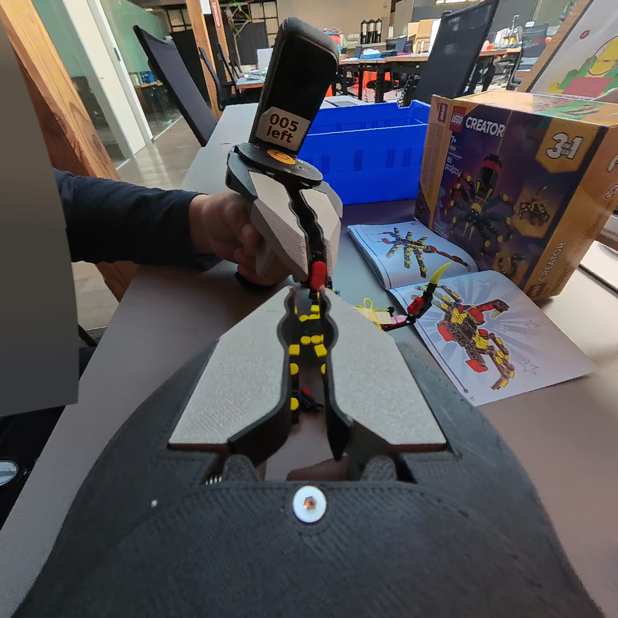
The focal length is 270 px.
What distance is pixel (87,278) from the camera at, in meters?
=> 1.685
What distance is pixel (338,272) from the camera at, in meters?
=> 0.312
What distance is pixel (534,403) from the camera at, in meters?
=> 0.185
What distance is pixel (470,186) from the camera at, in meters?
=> 0.277
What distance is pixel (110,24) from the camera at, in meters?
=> 4.090
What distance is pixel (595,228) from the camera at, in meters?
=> 0.210
